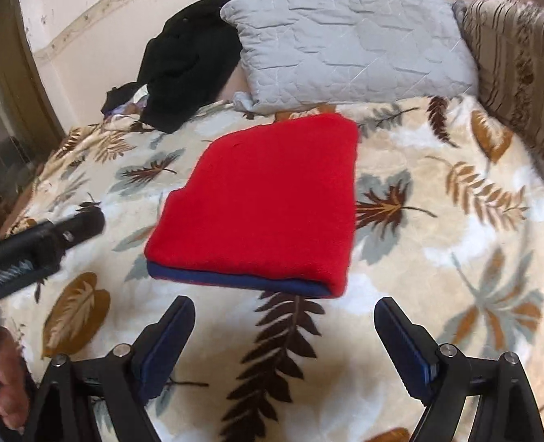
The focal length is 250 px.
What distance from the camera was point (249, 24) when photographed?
1.396 ft

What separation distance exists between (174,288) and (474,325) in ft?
1.028

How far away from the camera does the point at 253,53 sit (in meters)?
0.425

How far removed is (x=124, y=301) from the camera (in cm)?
25.3

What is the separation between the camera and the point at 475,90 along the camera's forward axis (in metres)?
0.342

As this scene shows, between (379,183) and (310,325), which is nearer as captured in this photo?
(310,325)

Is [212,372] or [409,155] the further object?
[409,155]

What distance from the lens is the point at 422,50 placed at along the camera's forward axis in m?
0.346

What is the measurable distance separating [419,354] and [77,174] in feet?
2.546

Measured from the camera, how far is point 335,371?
0.571 feet

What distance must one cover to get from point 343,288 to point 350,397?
0.102 meters

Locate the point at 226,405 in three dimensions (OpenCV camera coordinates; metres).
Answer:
(-0.040, 0.154, 0.167)

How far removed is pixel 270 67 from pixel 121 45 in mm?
826

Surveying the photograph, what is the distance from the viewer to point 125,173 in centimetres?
47.7

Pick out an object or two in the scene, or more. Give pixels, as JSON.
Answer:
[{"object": "striped cushion", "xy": [534, 59]}]

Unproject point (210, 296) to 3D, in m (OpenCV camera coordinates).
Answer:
(-0.064, 0.077, 0.244)

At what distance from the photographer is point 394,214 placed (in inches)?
11.14

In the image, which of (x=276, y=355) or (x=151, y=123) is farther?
(x=151, y=123)
